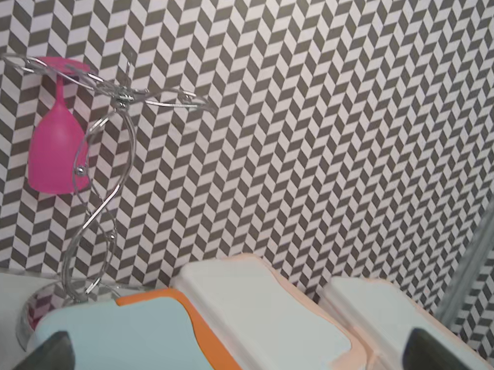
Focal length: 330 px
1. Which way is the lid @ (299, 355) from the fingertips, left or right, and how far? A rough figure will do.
9 cm right
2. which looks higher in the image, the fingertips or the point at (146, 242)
the point at (146, 242)
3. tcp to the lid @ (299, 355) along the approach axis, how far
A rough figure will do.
16 cm
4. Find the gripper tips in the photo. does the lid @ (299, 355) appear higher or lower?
lower
